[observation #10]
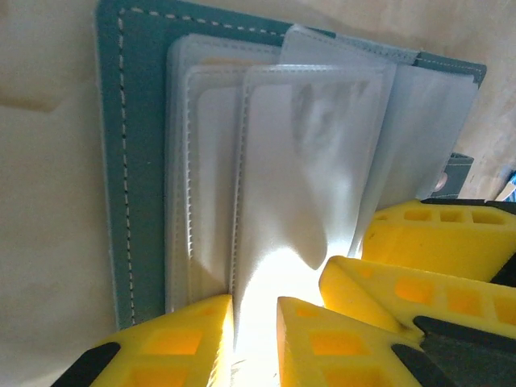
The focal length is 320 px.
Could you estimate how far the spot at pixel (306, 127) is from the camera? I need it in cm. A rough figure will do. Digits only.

8

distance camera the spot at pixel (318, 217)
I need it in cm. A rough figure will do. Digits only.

10

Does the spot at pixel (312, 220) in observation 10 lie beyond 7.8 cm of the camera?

Yes.

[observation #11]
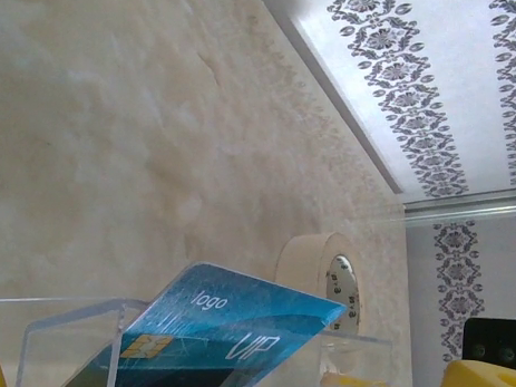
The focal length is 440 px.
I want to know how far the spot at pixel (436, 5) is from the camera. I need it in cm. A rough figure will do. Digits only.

44

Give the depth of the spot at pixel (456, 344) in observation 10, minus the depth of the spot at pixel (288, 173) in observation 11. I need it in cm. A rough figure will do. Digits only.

-33

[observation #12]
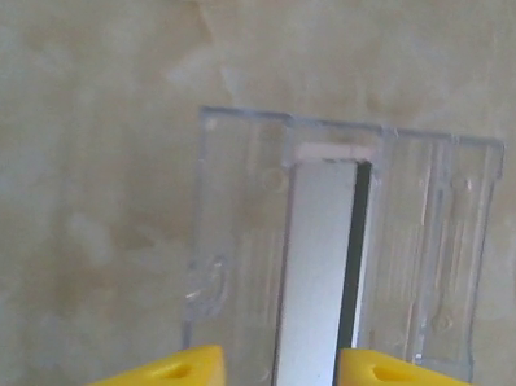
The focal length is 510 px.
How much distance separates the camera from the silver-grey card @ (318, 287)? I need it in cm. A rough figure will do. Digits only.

15

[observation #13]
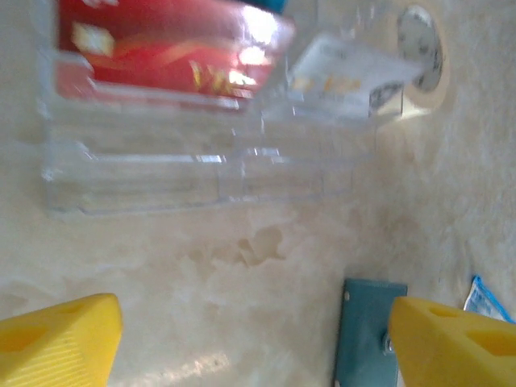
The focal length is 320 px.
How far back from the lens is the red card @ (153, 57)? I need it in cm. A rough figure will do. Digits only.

12

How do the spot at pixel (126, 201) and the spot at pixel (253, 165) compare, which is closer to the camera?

spot at pixel (126, 201)

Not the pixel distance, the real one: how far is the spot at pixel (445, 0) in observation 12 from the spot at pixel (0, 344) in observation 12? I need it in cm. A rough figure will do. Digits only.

26

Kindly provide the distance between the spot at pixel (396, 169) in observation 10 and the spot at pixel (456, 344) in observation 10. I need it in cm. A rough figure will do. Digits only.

7

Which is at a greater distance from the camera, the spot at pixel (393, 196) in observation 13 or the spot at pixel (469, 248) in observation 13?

spot at pixel (469, 248) in observation 13

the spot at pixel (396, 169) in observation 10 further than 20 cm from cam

No.

